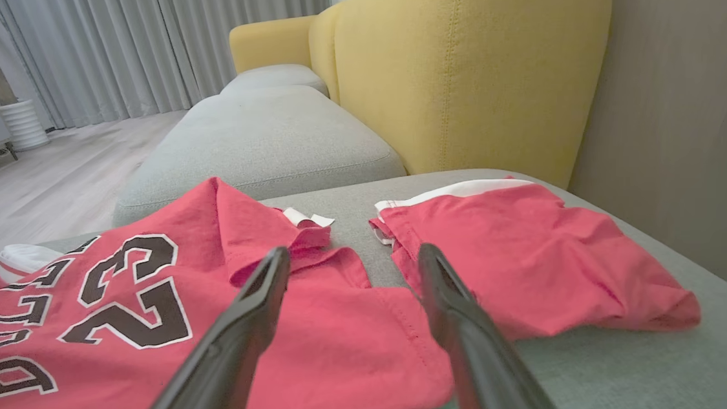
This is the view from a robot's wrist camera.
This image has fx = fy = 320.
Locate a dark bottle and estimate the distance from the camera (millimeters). not in the image
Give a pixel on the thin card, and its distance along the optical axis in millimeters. not visible
How far off is the curtains at (97, 37) from the surface at (174, 303)? Roughly is fine. 3850 mm
